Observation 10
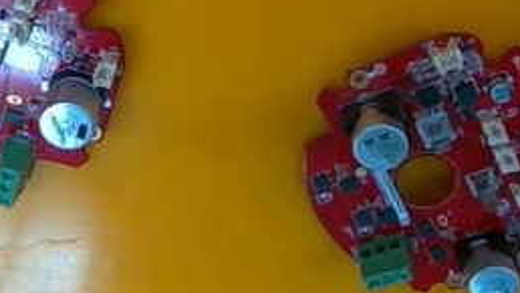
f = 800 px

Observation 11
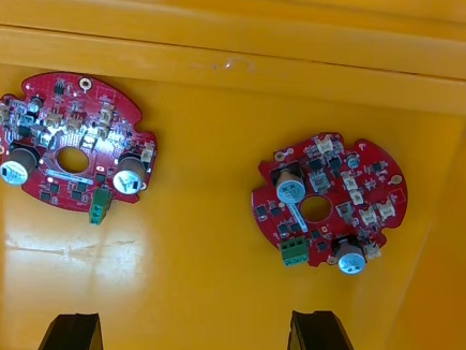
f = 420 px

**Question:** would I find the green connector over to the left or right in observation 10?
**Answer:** Right

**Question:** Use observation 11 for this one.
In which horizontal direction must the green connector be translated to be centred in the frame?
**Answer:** Right

